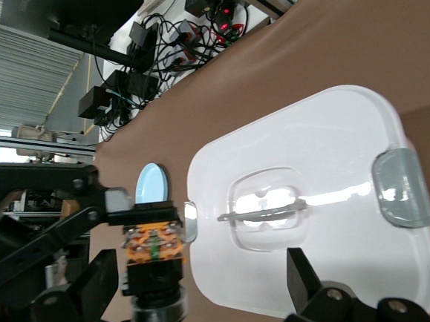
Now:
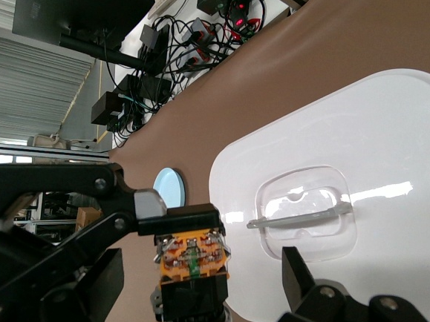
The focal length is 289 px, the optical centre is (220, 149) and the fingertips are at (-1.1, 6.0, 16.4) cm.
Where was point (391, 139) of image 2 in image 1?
[340, 145]
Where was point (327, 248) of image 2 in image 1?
[285, 240]
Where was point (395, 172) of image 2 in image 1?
[341, 174]
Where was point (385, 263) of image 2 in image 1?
[330, 253]
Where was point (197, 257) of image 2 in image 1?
[157, 244]
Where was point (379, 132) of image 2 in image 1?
[331, 139]
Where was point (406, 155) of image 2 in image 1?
[350, 160]
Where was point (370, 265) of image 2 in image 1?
[319, 255]
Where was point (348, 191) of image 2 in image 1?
[304, 190]
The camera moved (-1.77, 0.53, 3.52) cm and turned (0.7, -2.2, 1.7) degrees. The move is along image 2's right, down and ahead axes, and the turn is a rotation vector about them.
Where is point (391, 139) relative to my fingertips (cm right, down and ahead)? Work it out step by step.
Match in image 1: (340, 145)
Lens distortion: small
Corrected for the turn = (340, 145) rotated by (-0.7, 2.2, -1.7) degrees = (353, 145)
Shift in x = 353 - 391 = -38 px
Pixels from centre = 353 - 220 = 133 px
Depth = (focal length * move right - pixels from centre * move ahead) / shift = (289 * (-1.77) - 133 * 3.52) / (-38) = (-511.53 - 468.16) / (-38) = -979.69 / (-38) = 25.8 cm
Right of the camera ~ 15.5 cm
Down from the camera ~ -0.9 cm
From the fingertips = (right, down, depth) - fingertips = (15.5, -0.9, 25.8) - (-1.1, 6.0, 16.4) = (16.6, -6.9, 9.4) cm
Between the fingers? no
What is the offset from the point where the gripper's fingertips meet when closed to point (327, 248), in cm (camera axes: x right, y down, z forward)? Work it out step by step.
Match in image 1: (285, 240)
Lens distortion: small
Corrected for the turn = (285, 240) rotated by (-0.7, 2.2, -1.7) degrees = (300, 243)
Shift in x = 300 - 327 = -27 px
Pixels from centre = 300 - 220 = 80 px
Depth = (focal length * move right - pixels from centre * move ahead) / shift = (289 * (-1.77) - 80 * 3.52) / (-27) = (-511.53 - 281.6) / (-27) = -793.13 / (-27) = 29.4 cm
Right of the camera ~ 11.0 cm
Down from the camera ~ 10.2 cm
From the fingertips = (right, down, depth) - fingertips = (11.0, 10.2, 29.4) - (-1.1, 6.0, 16.4) = (12.1, 4.2, 13.0) cm
Between the fingers? no
